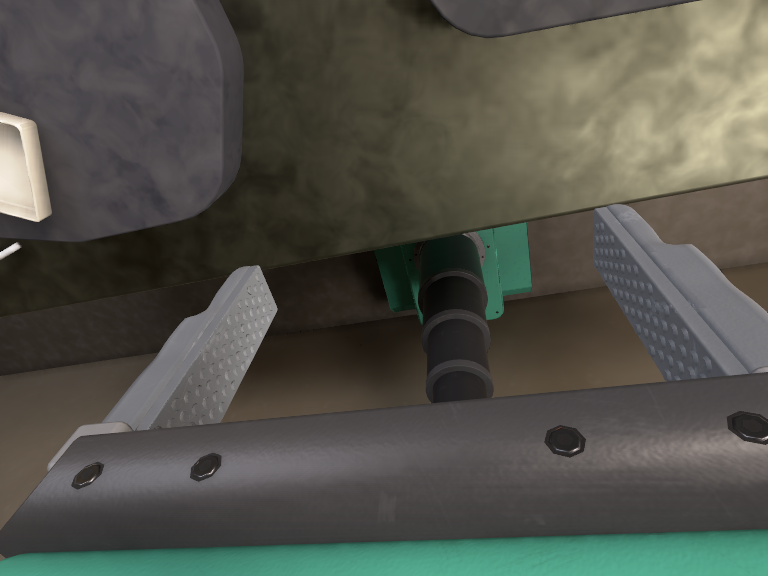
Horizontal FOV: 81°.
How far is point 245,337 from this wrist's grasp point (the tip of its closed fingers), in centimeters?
6.2

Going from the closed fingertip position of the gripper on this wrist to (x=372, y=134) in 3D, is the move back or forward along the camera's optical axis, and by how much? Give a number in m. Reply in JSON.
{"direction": "forward", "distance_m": 0.436}

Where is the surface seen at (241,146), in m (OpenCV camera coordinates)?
(-0.194, -0.192, 0.606)

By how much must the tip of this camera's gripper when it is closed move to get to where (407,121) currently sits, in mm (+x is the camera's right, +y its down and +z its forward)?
(18, -207, 423)

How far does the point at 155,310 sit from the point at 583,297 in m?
1.594

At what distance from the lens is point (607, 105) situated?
1.789 feet

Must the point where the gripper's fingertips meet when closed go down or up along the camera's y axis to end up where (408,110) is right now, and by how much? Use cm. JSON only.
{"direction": "up", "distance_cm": 21.8}

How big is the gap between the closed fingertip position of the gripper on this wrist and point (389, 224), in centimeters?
51.0

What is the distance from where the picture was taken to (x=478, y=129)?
0.573m

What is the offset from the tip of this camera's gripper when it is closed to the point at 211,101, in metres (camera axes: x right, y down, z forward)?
(-0.211, -0.207, 0.363)

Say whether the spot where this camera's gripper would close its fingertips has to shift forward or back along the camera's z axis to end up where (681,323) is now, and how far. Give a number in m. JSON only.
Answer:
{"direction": "back", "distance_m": 0.064}

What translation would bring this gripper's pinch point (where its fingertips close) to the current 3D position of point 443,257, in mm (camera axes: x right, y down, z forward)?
(131, -65, 923)

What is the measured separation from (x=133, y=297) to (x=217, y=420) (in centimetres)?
185.8

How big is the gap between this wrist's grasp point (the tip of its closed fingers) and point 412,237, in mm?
516

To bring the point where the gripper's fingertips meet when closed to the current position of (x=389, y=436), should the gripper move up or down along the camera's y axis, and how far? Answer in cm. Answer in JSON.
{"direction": "down", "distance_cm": 2.9}

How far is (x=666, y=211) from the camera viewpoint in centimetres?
136.9

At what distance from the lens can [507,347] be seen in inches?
54.62

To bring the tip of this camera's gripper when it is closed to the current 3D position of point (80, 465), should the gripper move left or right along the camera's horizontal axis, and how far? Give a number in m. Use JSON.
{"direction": "left", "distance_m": 0.061}

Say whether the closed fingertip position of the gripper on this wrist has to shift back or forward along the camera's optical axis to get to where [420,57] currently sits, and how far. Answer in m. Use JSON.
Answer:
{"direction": "forward", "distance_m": 0.383}

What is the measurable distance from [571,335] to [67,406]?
1.840m
